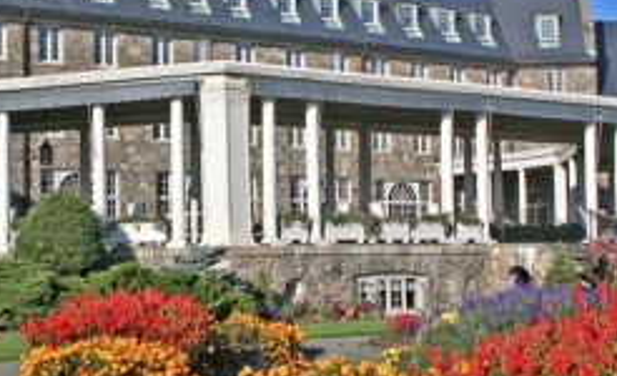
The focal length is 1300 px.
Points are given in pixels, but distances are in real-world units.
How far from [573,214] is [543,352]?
42074mm

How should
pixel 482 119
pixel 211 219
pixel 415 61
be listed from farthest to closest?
pixel 415 61
pixel 482 119
pixel 211 219

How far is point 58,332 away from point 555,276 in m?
17.8

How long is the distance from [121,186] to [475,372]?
37.0 metres

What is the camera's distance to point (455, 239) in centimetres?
3238

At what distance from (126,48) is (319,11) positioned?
954 cm

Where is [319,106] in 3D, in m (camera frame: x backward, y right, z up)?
(-31.08, 0.26, 1.95)

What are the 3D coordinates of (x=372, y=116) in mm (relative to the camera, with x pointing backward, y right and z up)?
(-37104, 1811, 2039)

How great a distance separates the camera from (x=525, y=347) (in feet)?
34.8

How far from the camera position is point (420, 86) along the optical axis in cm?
3249

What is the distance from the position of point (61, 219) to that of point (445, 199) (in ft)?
36.0

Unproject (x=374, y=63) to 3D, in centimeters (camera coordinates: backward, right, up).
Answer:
(-5267, 267, 503)

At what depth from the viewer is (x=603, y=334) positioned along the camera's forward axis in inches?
426

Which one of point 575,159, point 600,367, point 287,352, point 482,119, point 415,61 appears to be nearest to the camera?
point 600,367

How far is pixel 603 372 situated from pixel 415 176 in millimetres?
43763

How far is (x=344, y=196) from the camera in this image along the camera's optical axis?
5256cm

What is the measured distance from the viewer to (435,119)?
38062 millimetres

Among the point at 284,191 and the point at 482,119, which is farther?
the point at 284,191

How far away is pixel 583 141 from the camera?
40670mm

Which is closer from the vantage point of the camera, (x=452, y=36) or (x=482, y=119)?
(x=482, y=119)

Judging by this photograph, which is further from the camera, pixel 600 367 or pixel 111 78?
pixel 111 78

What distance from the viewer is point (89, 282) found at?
23.8 meters

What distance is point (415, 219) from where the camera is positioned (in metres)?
32.0
